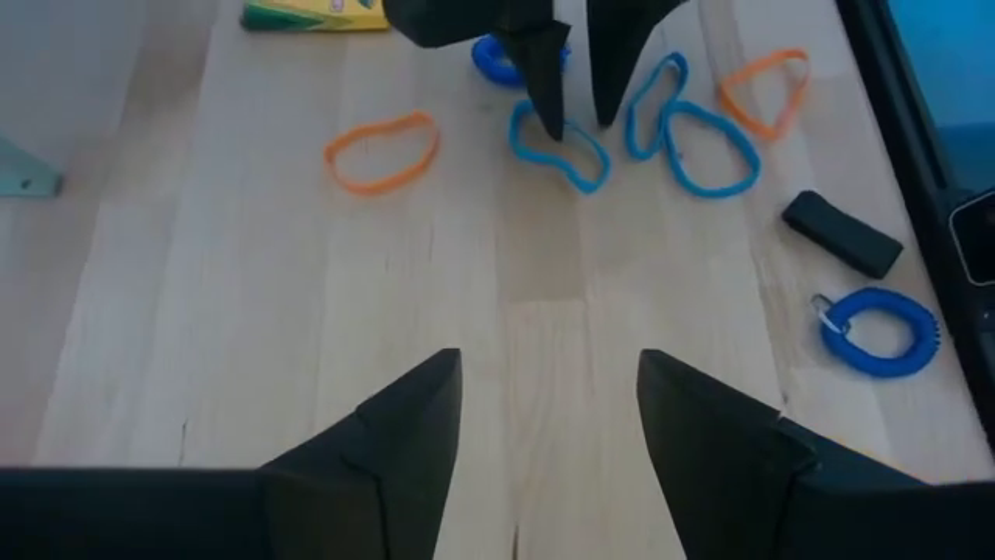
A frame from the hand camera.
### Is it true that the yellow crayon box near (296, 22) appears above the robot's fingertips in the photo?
yes

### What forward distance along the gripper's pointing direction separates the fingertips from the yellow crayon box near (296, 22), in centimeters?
27.1 centimeters

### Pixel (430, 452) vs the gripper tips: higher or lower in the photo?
lower

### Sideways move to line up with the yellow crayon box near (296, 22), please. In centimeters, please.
left 14.7 centimeters

